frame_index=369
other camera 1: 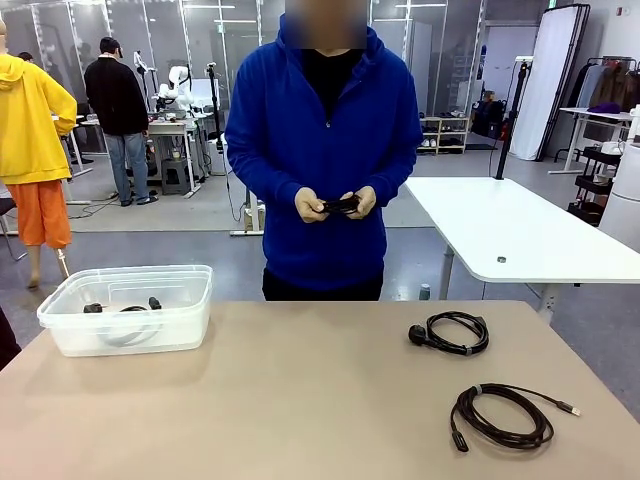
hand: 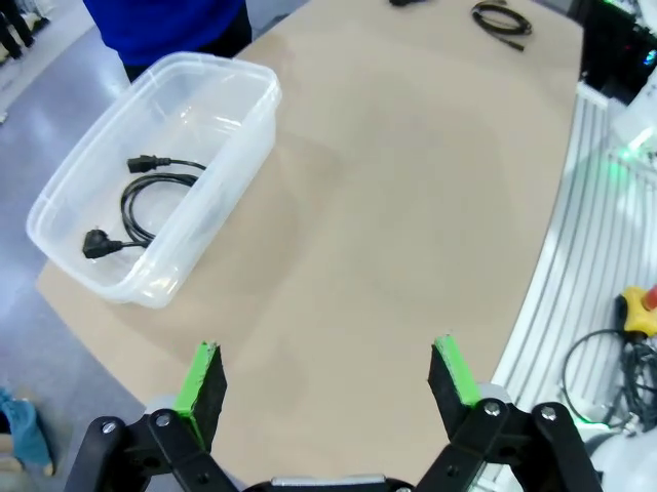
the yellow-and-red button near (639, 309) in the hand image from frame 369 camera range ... 47.4 cm
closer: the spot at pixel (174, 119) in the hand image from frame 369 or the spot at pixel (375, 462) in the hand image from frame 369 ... the spot at pixel (375, 462) in the hand image from frame 369
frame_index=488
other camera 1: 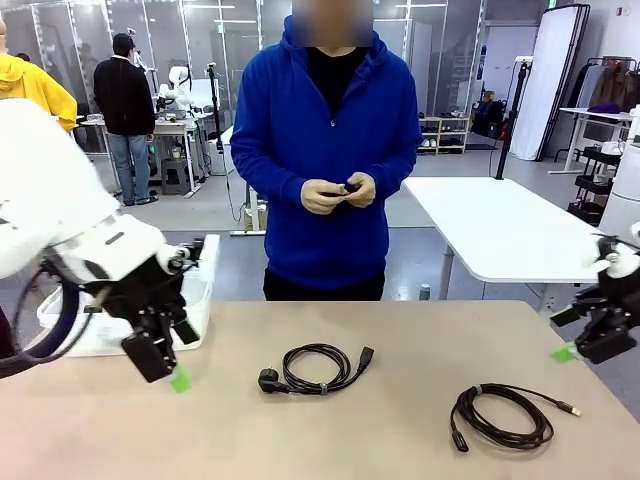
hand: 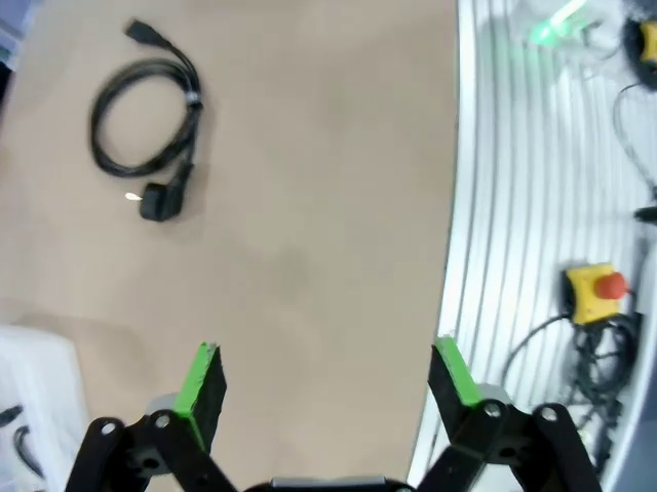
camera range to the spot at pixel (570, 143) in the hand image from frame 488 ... 48.7 cm
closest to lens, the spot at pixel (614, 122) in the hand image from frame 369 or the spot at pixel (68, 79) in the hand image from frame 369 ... the spot at pixel (614, 122) in the hand image from frame 369
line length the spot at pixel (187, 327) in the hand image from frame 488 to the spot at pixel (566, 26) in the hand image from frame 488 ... 71.3 cm
